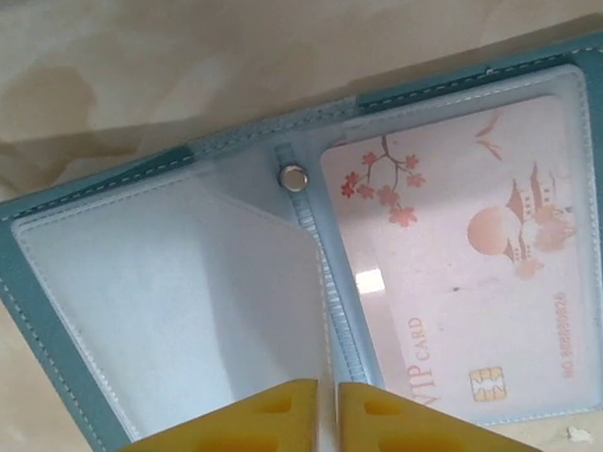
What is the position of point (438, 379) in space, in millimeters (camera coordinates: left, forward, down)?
(-38, 141, 42)

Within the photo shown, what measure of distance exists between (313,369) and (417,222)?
53mm

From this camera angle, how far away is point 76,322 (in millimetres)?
142

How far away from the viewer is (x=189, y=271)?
13.5 centimetres

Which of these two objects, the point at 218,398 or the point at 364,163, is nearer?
the point at 364,163

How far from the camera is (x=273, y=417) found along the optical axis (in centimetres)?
7.5

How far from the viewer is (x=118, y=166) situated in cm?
12.9

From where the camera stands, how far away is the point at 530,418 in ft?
0.48

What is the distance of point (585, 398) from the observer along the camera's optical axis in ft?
0.46

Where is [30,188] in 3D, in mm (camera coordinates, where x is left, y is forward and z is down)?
(72, 140, -10)

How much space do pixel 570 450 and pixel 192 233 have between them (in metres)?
0.14

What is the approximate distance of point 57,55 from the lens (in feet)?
0.41

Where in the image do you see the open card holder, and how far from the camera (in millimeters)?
[162,292], 137 millimeters

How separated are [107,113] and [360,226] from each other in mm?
68

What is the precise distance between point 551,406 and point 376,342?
0.180 feet

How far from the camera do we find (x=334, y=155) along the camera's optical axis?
12.1cm

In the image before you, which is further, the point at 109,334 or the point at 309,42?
the point at 109,334

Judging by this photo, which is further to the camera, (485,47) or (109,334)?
(109,334)

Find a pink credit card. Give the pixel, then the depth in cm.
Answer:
(478, 254), 12.4 cm
